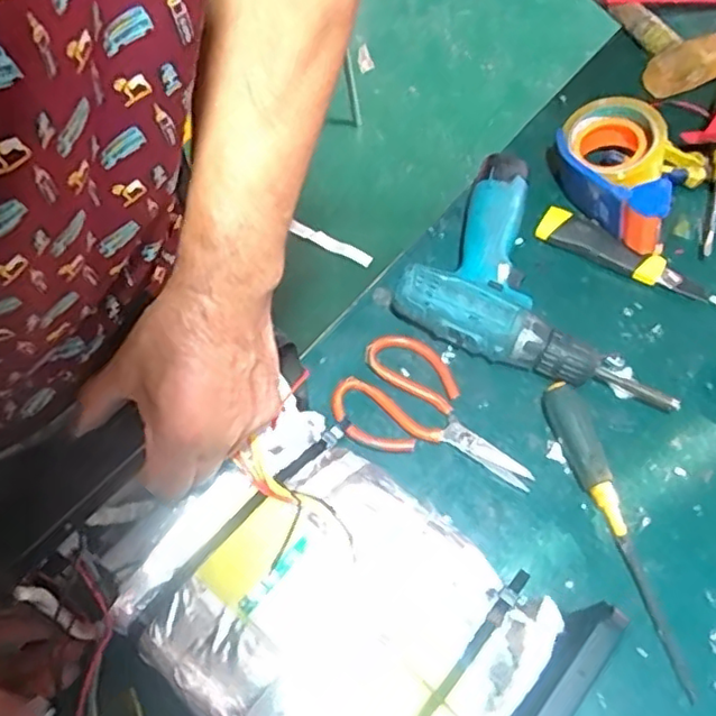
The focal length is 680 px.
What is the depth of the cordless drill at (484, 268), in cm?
62.0
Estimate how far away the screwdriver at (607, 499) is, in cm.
54.0
